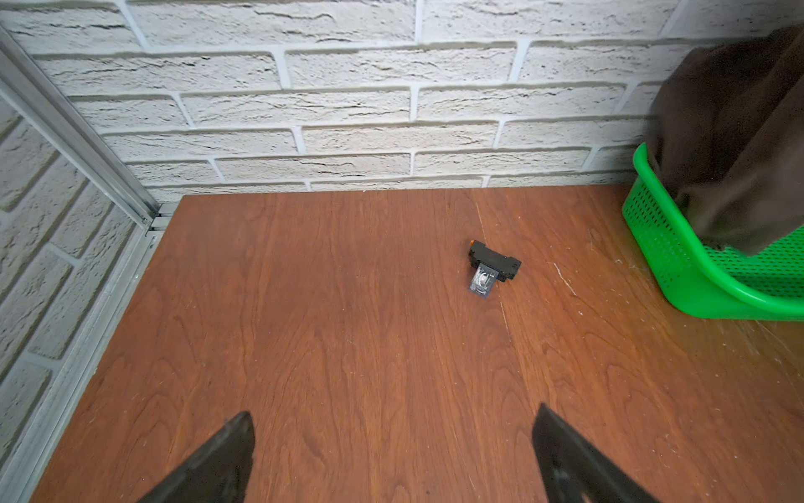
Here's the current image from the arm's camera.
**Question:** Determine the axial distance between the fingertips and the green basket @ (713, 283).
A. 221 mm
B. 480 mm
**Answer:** A. 221 mm

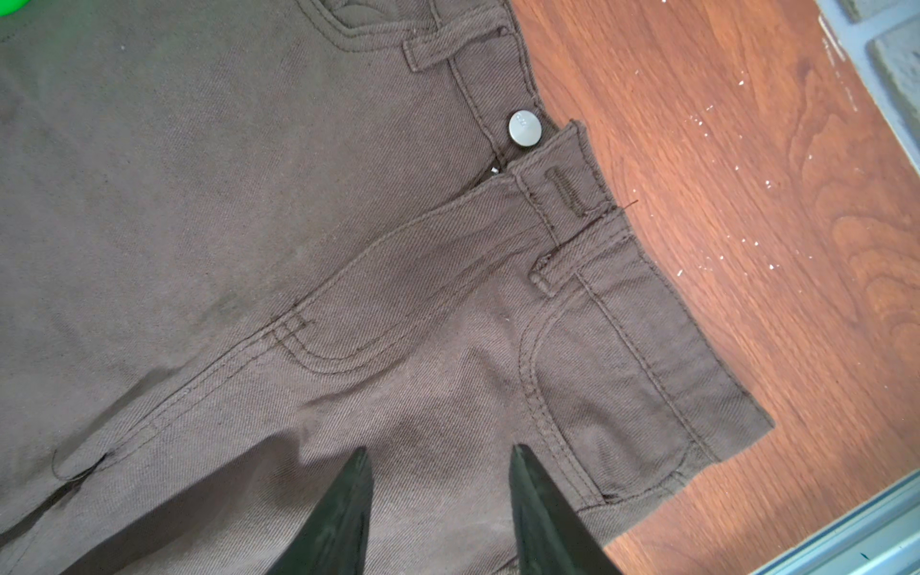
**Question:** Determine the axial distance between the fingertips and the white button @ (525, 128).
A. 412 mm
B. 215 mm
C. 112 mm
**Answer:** C. 112 mm

